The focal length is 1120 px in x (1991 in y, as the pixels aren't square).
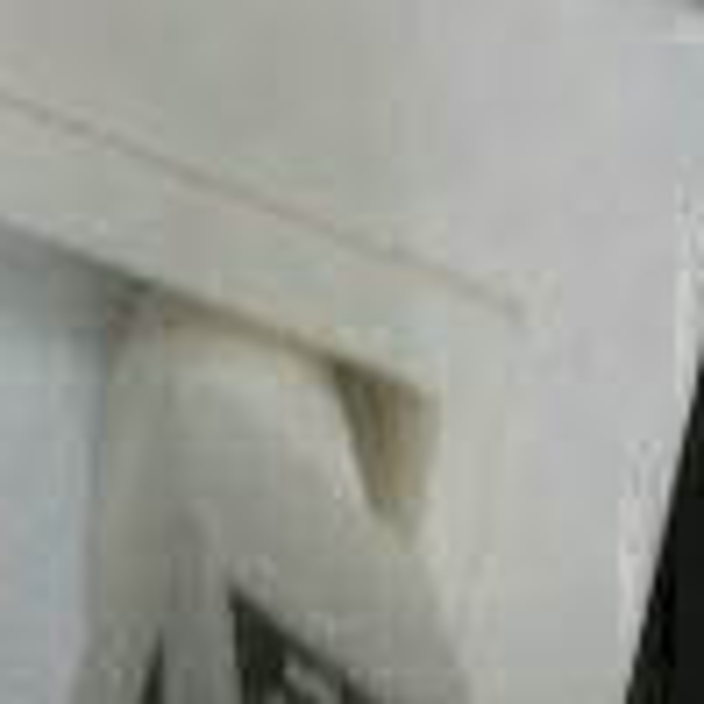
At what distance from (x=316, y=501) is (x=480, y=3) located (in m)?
0.033

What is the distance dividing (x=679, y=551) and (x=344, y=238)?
0.068 meters

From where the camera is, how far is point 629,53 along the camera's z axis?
0.120m

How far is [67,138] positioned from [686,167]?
6.5cm

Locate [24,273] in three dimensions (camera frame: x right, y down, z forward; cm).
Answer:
(-4.1, -0.6, 13.9)

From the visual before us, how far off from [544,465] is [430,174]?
0.077ft

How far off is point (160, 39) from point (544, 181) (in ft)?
0.135

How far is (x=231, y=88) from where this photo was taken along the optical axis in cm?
11.3

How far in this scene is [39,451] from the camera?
14.4 centimetres

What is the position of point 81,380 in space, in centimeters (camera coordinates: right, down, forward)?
(-3.5, 0.2, 14.3)

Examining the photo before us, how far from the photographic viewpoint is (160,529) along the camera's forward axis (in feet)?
0.329

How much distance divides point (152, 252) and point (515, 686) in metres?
0.051

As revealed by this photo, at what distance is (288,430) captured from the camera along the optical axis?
12.0 cm

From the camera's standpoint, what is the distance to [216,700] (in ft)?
0.271

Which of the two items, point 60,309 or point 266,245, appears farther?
point 60,309

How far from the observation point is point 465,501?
12.6 centimetres

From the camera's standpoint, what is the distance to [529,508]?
0.420ft

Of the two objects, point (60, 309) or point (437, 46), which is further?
point (60, 309)

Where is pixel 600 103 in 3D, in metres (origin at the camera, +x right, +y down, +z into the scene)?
(0.026, -0.015, 0.121)

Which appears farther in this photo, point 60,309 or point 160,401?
point 60,309

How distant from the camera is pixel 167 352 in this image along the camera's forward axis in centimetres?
12.3
